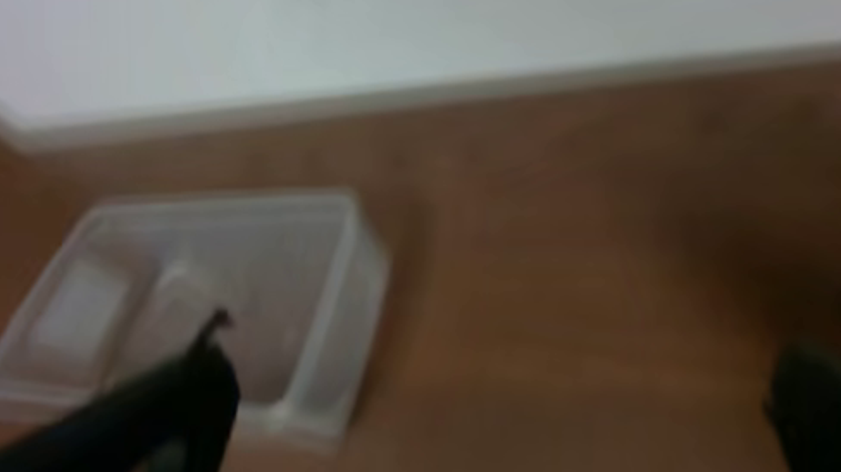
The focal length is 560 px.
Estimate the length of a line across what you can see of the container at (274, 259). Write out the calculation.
Physical span ≈ 31.4 cm
Edge pixels: (30, 293), (374, 323)
Apparent span = sqrt((374 - 30)^2 + (323 - 293)^2) = 345 px
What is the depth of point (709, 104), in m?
0.56
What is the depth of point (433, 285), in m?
0.52
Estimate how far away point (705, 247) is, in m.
0.47
